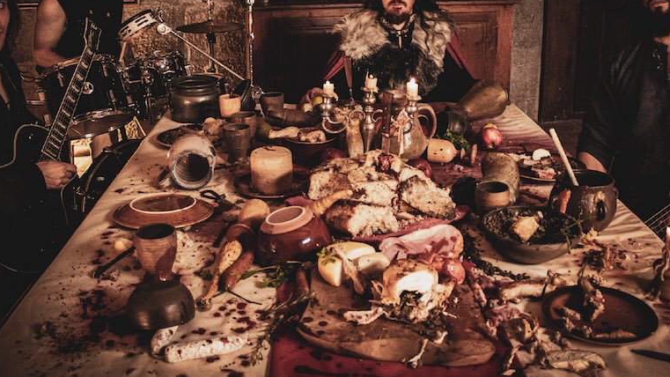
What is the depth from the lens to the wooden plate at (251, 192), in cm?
235.5
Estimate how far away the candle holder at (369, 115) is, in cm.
245.9
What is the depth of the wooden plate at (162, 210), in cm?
212.5
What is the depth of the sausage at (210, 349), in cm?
141.7
